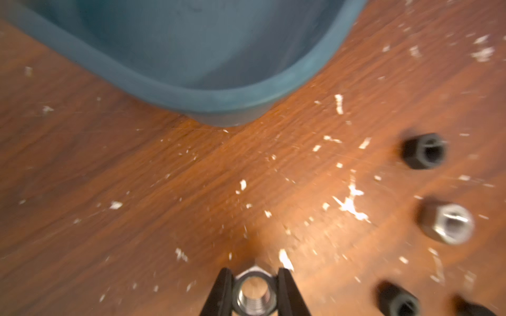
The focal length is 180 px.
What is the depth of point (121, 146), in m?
0.111
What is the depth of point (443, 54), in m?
0.131
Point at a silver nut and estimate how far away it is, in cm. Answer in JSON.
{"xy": [447, 222], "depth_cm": 12.3}
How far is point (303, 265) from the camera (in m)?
0.122
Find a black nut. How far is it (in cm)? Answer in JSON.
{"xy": [424, 149], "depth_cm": 12.2}
